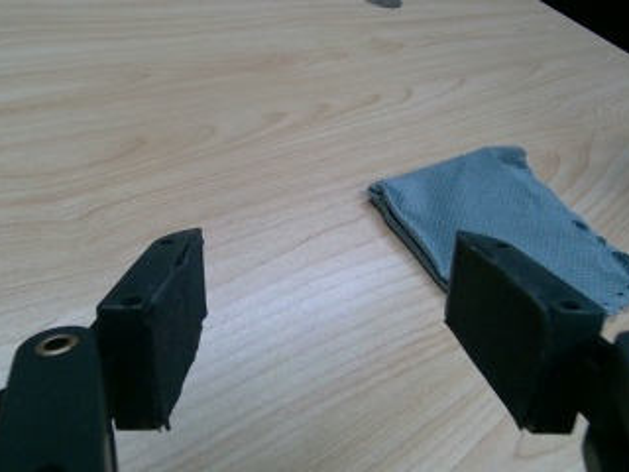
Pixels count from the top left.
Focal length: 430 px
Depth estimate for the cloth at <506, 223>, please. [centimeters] 26.2 centimetres
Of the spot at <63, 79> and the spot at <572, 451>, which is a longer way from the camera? the spot at <63, 79>
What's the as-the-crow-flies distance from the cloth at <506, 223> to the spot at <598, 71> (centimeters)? 30.6 centimetres
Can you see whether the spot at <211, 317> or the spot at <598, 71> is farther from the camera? the spot at <598, 71>
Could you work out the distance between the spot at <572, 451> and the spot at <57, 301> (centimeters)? 21.9 centimetres
